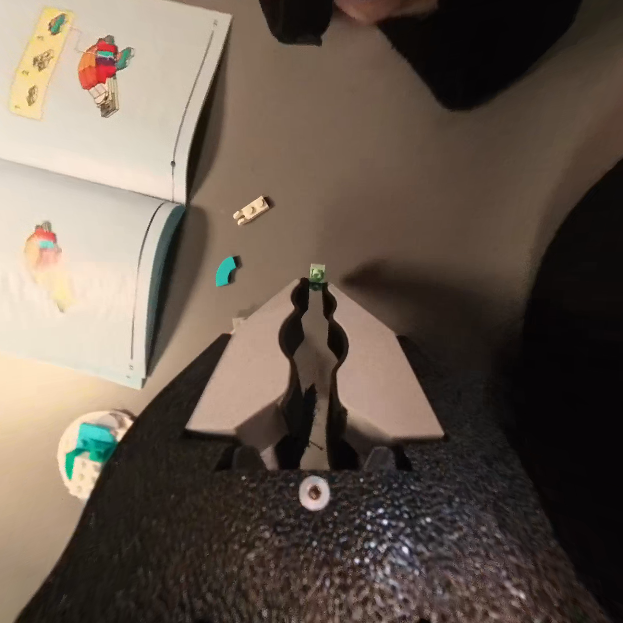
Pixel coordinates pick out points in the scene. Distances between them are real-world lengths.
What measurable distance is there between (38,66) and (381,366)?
272 millimetres

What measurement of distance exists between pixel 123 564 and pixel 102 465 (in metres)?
0.165

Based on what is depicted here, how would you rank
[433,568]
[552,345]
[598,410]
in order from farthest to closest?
[552,345] > [598,410] > [433,568]

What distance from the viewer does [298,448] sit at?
6.74 inches

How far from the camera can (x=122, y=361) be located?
0.171 meters

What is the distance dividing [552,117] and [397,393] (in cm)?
20.5

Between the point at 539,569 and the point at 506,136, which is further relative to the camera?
the point at 506,136

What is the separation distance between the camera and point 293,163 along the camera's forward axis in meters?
0.168

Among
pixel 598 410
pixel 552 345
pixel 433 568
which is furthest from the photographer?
pixel 552 345

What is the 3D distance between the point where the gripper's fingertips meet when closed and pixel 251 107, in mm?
124

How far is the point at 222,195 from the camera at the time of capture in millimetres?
171

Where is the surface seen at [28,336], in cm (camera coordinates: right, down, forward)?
(-18.8, 1.7, 17.4)

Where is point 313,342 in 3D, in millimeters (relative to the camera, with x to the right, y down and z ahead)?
(2, 20, 170)

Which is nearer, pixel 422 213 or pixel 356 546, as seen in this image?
pixel 356 546

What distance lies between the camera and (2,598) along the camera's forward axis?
184 millimetres

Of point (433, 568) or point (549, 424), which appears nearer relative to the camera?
point (433, 568)

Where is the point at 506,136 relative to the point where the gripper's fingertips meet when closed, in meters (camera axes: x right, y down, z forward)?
(0.119, -0.093, 0.009)

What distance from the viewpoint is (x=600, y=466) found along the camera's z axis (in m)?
0.128

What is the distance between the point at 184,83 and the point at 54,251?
0.432ft

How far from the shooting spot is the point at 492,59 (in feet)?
0.506

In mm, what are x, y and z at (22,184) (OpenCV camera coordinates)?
(-180, -79, 163)

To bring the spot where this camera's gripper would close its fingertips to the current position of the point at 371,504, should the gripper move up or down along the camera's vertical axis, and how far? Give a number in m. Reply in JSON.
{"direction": "down", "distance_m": 0.051}

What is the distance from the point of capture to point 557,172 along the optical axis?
159 millimetres

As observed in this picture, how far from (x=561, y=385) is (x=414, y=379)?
0.132 meters

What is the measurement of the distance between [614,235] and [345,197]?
0.140 m

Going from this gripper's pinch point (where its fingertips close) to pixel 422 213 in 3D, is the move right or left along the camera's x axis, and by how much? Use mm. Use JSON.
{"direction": "right", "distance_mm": 70}

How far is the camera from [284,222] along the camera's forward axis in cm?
16.9
